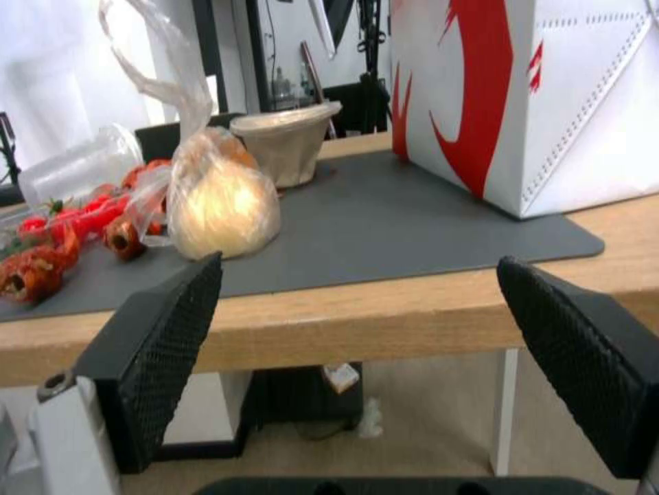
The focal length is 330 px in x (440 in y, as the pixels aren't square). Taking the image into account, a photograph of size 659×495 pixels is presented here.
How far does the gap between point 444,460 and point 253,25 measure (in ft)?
4.377

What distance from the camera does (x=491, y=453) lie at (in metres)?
0.947

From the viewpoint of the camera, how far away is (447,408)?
45.78 inches

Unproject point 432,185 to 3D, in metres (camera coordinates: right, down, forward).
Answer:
(0.106, -0.049, 0.350)

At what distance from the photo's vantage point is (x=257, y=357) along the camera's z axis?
188 mm

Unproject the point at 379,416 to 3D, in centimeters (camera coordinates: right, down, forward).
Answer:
(16.7, 43.6, 114.8)

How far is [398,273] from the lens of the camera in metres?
0.203

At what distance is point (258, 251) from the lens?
26.9cm

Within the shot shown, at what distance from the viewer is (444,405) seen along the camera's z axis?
1.170 meters

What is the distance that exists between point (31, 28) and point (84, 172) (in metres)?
0.546

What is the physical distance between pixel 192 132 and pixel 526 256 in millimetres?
247

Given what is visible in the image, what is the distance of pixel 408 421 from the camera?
3.729ft

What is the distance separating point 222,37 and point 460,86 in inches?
38.33

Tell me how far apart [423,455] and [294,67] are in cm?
239.6

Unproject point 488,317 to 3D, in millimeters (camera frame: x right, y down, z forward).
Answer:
(80, 27, 169)

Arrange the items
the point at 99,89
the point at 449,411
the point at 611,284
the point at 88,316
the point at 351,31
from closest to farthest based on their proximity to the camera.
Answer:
the point at 611,284 < the point at 88,316 < the point at 99,89 < the point at 449,411 < the point at 351,31

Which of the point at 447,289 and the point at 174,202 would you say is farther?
the point at 174,202

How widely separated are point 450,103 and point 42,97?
1.033m

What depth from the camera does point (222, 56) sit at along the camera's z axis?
1.022m

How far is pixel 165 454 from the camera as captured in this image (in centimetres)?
115.7

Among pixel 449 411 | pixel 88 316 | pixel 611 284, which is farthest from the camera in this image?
pixel 449 411

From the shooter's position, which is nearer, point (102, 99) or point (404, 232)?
point (404, 232)

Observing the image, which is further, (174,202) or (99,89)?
(99,89)
